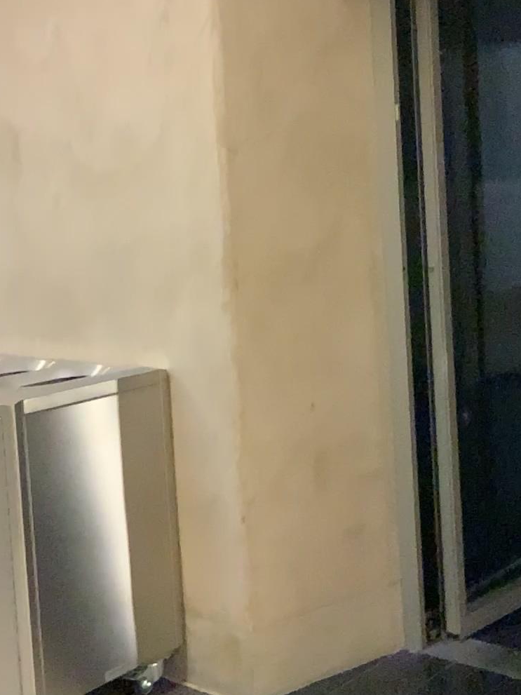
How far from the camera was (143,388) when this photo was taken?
3.37m

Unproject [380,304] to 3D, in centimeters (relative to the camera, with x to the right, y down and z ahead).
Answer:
(39, -14, 362)

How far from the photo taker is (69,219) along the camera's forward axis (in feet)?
12.3

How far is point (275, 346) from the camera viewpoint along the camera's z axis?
339 centimetres

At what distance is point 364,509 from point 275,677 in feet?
1.92

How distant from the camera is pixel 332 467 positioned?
3576mm

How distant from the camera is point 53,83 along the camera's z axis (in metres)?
3.70

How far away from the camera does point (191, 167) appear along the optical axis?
3.30 metres

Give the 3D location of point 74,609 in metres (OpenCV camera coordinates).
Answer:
(-0.53, 0.75, 3.32)

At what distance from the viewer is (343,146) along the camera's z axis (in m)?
3.48

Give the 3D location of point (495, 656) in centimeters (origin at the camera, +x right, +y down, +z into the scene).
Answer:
(74, 97, 353)

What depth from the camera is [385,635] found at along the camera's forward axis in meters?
3.73

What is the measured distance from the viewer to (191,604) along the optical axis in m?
3.61
